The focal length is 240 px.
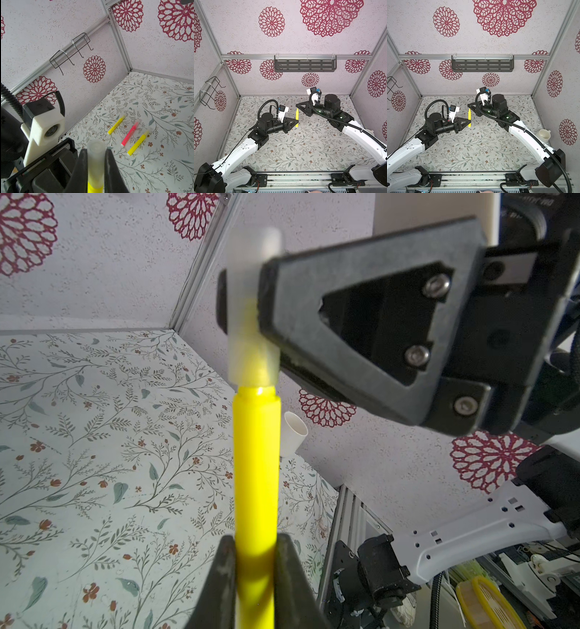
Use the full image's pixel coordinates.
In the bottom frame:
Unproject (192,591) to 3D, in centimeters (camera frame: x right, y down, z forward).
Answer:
(-13.6, 23.2, 32.2)

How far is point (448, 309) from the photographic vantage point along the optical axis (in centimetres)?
9.1

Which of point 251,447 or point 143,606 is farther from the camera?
point 143,606

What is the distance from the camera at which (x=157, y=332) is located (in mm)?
685

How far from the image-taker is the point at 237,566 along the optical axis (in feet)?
0.261

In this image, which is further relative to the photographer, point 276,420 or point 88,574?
point 88,574

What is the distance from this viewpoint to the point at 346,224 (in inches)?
23.44

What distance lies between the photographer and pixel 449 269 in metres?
0.087

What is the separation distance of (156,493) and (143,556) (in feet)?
0.299

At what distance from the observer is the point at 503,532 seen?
1.190 ft

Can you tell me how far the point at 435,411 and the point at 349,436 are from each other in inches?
25.67

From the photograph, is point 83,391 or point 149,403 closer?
point 83,391

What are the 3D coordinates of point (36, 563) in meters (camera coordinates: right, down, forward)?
(-0.279, 0.158, 0.233)

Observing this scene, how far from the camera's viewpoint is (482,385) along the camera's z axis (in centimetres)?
9.4

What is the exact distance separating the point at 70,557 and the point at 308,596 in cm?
34.5

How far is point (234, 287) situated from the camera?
62mm

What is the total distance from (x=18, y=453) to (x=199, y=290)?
0.624 metres
